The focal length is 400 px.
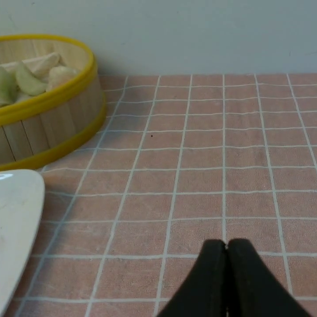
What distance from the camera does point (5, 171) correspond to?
39.9 cm

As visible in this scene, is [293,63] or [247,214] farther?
[293,63]

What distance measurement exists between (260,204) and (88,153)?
8.01 inches

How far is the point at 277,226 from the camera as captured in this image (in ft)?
1.076

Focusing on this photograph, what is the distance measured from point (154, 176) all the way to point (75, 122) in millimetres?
117

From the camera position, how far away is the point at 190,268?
304mm

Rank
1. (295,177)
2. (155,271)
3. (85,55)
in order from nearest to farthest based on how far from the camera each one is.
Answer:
1. (155,271)
2. (295,177)
3. (85,55)

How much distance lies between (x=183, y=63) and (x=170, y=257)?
366mm

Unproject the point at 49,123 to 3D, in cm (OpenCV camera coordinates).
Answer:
(-11.2, -3.6, 43.6)

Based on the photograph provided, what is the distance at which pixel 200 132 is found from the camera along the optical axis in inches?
18.48

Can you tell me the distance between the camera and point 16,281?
0.963 ft

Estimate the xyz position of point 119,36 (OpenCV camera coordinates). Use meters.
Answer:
(-0.055, -0.177, 0.599)

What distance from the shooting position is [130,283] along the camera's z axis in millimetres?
301

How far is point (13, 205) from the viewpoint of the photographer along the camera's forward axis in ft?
1.258

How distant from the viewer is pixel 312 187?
1.195 ft

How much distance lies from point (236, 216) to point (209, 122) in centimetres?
17.5

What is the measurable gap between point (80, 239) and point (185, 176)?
0.119 metres

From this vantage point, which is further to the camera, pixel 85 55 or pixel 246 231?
pixel 85 55

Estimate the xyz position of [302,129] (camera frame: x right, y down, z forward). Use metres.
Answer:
(0.168, -0.035, 0.452)

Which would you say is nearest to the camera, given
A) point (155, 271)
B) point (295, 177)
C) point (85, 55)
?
point (155, 271)

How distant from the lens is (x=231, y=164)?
41.0cm

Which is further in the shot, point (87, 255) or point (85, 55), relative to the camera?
point (85, 55)

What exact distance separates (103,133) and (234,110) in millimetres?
167
